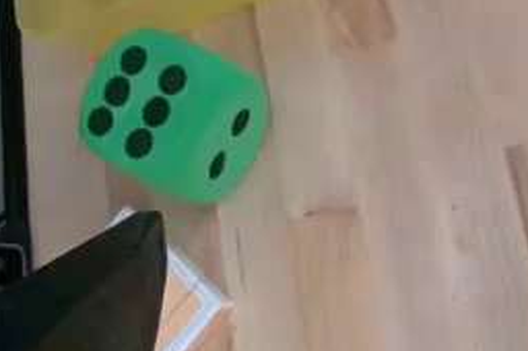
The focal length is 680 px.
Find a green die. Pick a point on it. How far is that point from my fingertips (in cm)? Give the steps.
Where the fingertips would meet: pixel (380, 247), depth: about 10.9 cm
Green die: pixel (176, 106), depth: about 35.5 cm
Forward = object depth - fingertip depth = 35.5 - 10.9 = 24.6 cm
Right of the fingertips: about -8.3 cm
Down from the fingertips: about -3.2 cm
Total distance = sqrt(forward^2 + right^2 + down^2) = sqrt(24.6^2 + (-8.3)^2 + (-3.2)^2) = 26.2 cm
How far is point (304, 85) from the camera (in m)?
0.421
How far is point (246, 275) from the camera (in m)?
0.405
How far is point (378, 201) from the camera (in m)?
0.390
